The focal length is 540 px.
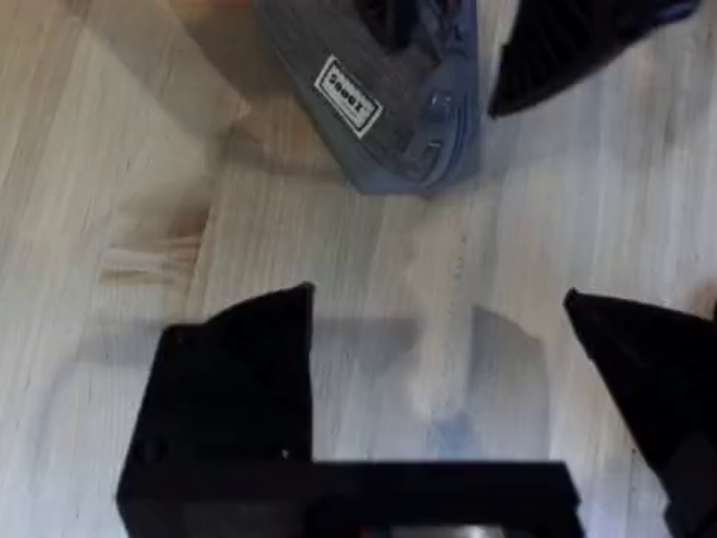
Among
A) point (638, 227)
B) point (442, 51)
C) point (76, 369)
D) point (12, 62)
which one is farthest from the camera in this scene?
point (638, 227)

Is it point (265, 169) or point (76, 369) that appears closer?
point (76, 369)

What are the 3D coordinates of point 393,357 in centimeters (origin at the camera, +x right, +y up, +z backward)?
(1.8, -4.7, -28.8)

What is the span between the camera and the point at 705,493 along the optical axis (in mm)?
154

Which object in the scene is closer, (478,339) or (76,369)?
(76,369)

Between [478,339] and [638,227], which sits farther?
[638,227]

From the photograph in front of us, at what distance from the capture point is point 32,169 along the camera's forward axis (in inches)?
10.80

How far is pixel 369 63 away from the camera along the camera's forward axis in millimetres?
244

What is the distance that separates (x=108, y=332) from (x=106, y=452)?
5.8 centimetres

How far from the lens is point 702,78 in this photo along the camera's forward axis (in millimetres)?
355

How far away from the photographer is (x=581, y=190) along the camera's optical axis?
0.325 meters

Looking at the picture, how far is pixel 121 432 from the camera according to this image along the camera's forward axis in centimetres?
25.9

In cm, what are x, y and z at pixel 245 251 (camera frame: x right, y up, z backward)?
(-6.0, 0.9, -28.5)

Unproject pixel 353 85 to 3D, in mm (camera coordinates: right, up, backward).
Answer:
(-3, 86, -257)

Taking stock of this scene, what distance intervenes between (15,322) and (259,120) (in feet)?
0.538

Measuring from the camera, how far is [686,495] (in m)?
0.161

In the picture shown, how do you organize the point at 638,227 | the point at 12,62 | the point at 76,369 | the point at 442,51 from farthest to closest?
the point at 638,227
the point at 12,62
the point at 76,369
the point at 442,51

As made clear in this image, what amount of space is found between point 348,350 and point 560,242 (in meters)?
0.135

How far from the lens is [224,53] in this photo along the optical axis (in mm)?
304

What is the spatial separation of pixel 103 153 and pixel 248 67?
0.305 feet

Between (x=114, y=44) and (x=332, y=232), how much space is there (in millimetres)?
160

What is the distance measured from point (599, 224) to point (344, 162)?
151 mm

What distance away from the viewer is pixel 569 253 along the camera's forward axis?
0.316 metres
